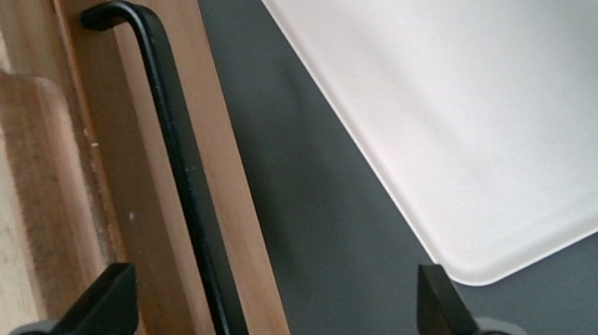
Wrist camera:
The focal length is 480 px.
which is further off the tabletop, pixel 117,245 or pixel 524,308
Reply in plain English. It's pixel 117,245.
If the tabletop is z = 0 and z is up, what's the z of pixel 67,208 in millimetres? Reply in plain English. Its height is 289 mm.
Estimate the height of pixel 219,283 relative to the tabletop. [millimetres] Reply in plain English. It's 270 mm up.
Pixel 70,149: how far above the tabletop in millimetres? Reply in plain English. It's 285 mm up.
